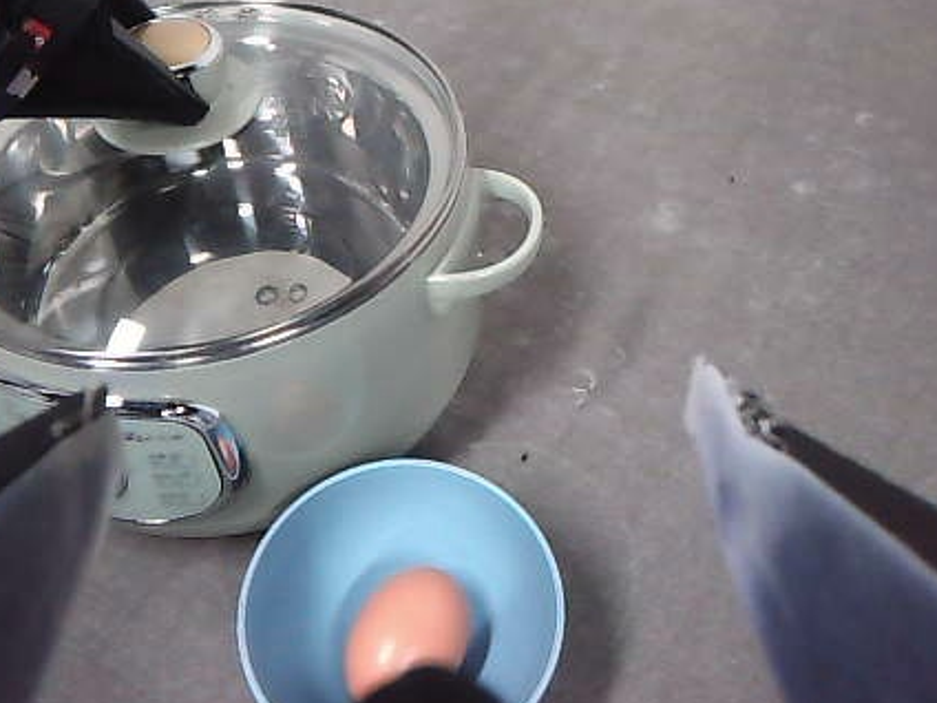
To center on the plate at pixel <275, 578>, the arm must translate left.
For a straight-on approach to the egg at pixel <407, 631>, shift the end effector 0.2 cm to the left and 21.0 cm down.
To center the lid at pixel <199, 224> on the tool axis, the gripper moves 11.1 cm to the left and 12.0 cm down.
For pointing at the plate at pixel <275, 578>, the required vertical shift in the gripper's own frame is down.
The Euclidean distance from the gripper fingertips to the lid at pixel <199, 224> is 40.6 cm.
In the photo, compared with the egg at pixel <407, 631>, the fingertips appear higher.
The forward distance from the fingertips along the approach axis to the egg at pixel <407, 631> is 18.0 cm.
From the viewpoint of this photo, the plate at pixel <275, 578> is 38.6 cm away.
